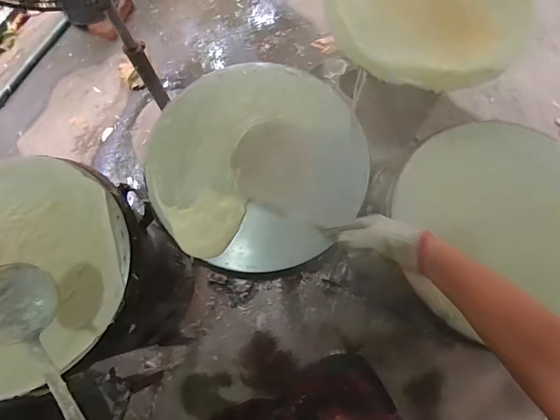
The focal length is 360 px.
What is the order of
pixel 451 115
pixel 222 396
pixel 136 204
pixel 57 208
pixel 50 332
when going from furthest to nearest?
pixel 451 115
pixel 222 396
pixel 136 204
pixel 57 208
pixel 50 332

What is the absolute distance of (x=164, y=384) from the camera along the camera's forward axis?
51.97 inches

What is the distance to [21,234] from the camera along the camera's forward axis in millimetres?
617

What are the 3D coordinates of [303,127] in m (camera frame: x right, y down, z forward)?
(0.043, -0.150, 0.649)

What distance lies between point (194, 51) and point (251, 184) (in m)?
1.338

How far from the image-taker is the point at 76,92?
1629 millimetres

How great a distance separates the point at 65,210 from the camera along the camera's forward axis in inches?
24.84

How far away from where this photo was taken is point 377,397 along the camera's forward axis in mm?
817

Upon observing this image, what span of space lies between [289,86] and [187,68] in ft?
3.871

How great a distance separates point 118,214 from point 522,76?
1899 mm

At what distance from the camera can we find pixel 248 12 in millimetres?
1795

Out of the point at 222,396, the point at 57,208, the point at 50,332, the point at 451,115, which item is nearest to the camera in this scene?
the point at 50,332

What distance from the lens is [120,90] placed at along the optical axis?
1.655 metres

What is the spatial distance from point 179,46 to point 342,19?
1.329m

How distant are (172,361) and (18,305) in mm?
961

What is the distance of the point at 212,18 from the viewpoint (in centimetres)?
177.7

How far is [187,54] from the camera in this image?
1691 mm

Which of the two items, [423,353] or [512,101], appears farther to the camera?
[512,101]

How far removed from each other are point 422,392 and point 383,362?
180mm

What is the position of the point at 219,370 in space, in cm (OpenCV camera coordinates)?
(-21.2, 56.2, 125.7)

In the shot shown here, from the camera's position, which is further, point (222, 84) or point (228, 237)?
point (222, 84)

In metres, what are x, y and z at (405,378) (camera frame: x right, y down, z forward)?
(0.461, 0.619, 1.320)

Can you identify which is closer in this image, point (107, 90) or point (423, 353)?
point (423, 353)
